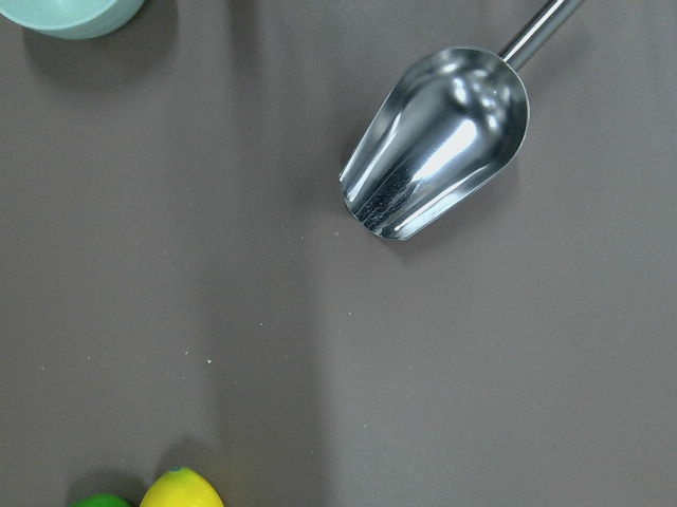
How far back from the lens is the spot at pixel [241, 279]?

386 millimetres

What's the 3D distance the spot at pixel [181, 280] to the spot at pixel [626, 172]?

350 millimetres

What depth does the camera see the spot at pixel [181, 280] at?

390 millimetres

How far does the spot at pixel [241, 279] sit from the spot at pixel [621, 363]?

292 millimetres

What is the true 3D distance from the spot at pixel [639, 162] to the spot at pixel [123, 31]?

418 millimetres

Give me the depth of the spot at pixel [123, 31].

401 millimetres

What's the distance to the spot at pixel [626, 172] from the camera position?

362 millimetres

